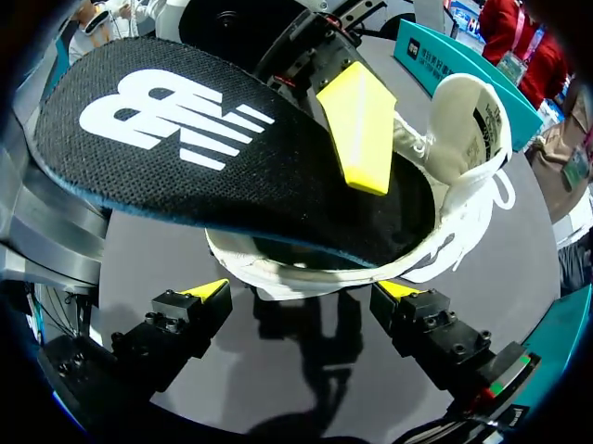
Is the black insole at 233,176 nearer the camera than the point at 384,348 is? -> yes
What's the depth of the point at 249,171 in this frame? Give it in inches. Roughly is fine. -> 2 inches
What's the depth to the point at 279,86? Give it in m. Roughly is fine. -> 0.10 meters
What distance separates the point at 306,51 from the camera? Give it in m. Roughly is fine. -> 0.07 meters
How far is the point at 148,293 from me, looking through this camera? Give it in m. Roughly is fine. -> 0.18 meters
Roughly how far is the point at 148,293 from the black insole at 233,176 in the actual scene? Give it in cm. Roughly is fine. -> 23 centimeters
